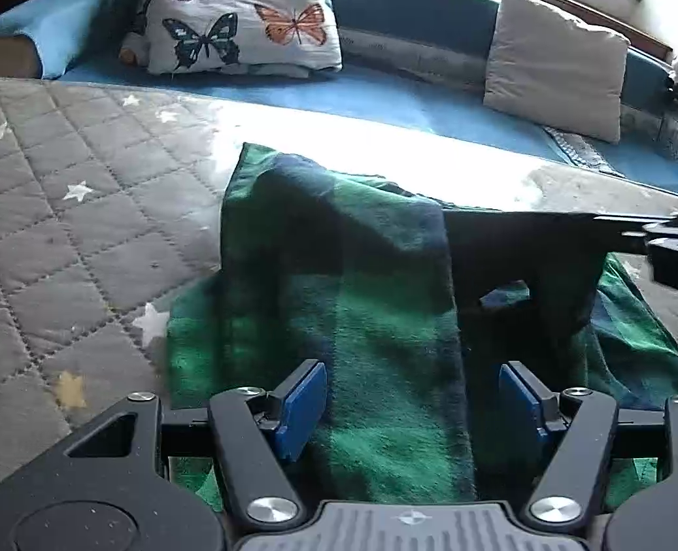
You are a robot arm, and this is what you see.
Q1. Distance of the point at (490, 369) from the lens?
A: 2.5 inches
B: 1.3 inches
C: 9.6 inches
D: 4.9 inches
A1. C

Q2. Find the distance between the point at (482, 280) and the point at (89, 405).
A: 4.0 inches
B: 8.4 inches
A2. B

Q3. Is distance camera to the point at (631, 143) smaller than 100 inches?
A: Yes
B: No
A3. A

Q4. The point at (163, 536) vs the point at (314, 65), which is nearer the lens?
A: the point at (314, 65)
B: the point at (163, 536)
A4. B

Q5. Distance of the point at (482, 280) from the lens?
A: 10.0 inches
B: 20.3 inches
A5. A

Q6. What depth would a depth sensor at the camera report for the point at (89, 405)?
A: 8.0 inches
B: 12.6 inches
A6. A

Q7. distance camera the point at (308, 275)
A: 18.0 inches
B: 8.9 inches
C: 4.4 inches
D: 2.2 inches
A7. B

